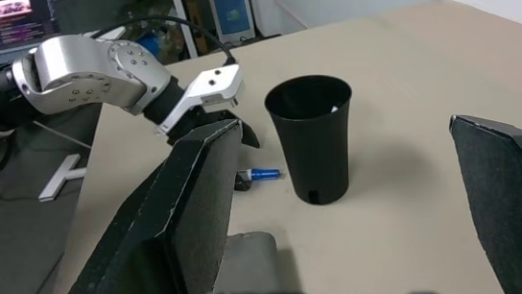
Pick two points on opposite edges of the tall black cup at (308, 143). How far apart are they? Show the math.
Actual span ≈ 12.3 cm
Opposite edges: (308, 76), (308, 202)
Span in pixels = 202 - 76 = 126 px
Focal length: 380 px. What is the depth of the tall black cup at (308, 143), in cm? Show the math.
Depth = focal length × actual span / span in pixels = 380 × 12.3 / 126 = 37.1 cm
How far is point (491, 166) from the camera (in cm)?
8.2
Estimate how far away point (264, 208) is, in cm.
38.0
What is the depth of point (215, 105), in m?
0.393
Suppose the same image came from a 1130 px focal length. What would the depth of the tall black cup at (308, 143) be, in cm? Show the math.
Depth = focal length × actual span / span in pixels = 1130 × 12.3 / 126 = 110.3 cm
